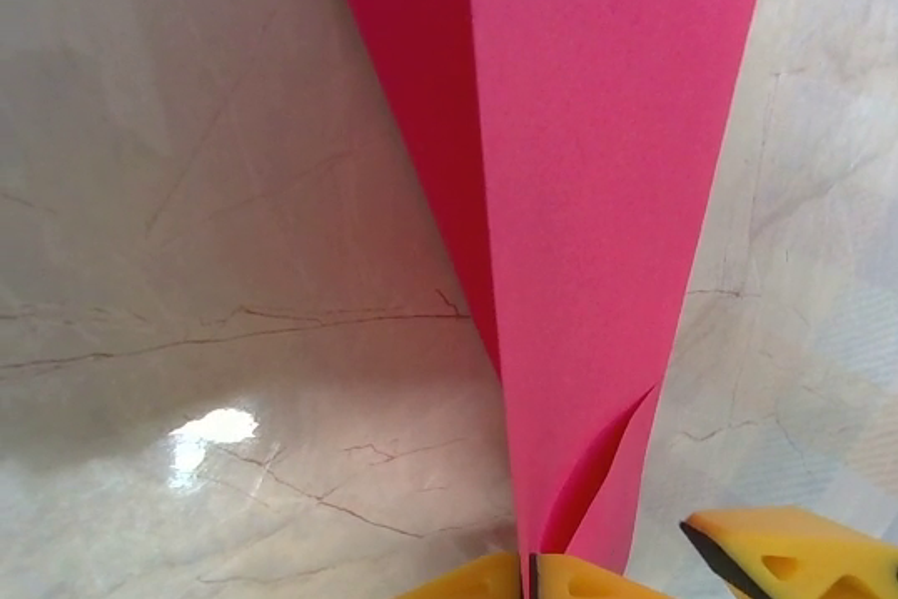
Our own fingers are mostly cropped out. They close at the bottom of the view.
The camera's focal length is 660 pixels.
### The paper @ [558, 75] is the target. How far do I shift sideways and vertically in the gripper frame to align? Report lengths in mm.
right by 4, up by 65

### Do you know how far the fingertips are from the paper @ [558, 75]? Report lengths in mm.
77

